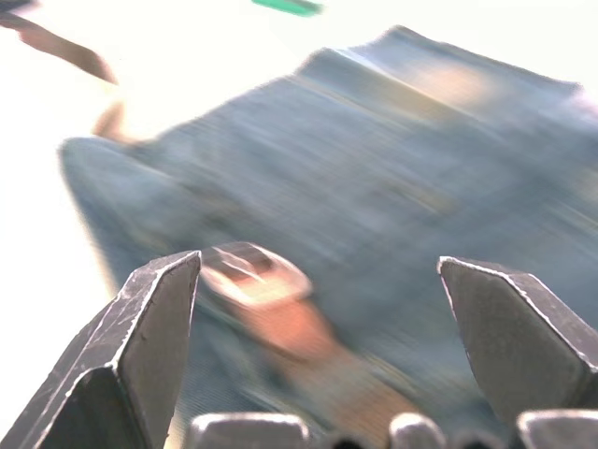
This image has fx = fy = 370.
farther from camera (the surface at (274, 209) vs the surface at (476, 288)) - the surface at (274, 209)
distance camera to the surface at (78, 194) - 24.9 centimetres
d_depth(the surface at (402, 151), the surface at (215, 364)) - 11.7 centimetres
point-to-point distance the surface at (274, 209)–the surface at (286, 88) - 16.9 centimetres
which nearer the surface at (286, 88) or the surface at (366, 207) - the surface at (366, 207)
